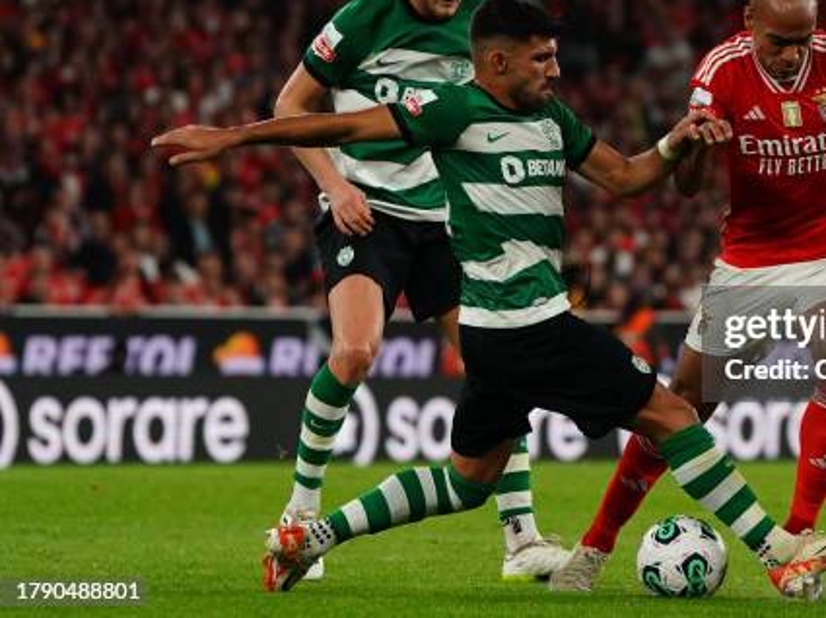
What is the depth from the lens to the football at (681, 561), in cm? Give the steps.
Opposite edges: (635, 556), (728, 556)
Real size across the line of sight ≈ 30.7 cm
Size in pixels = 728 - 635 = 93 px
Focal length ≈ 4710 px
Distance from the camera = focal length * real size / size in pixels = 4710 * 30.7 / 93 = 1554.8 cm
